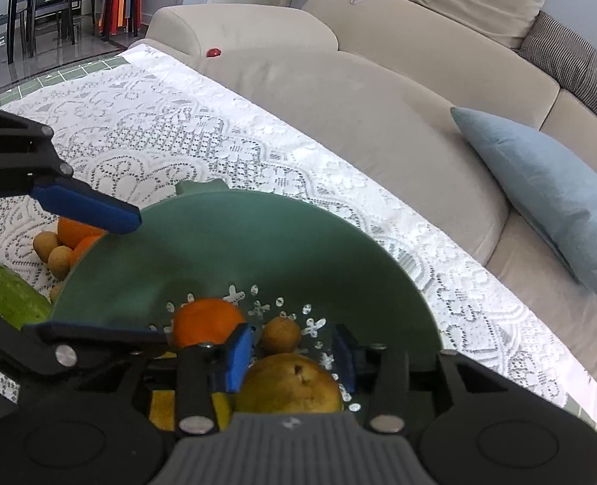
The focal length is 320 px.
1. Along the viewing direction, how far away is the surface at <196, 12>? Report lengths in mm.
Estimated at 722 mm.
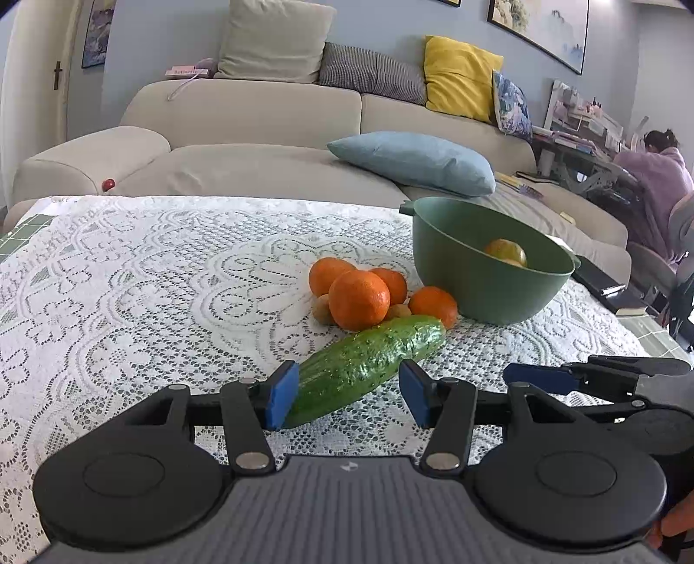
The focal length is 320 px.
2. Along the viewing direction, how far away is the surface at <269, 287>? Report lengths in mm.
Estimated at 308 mm.
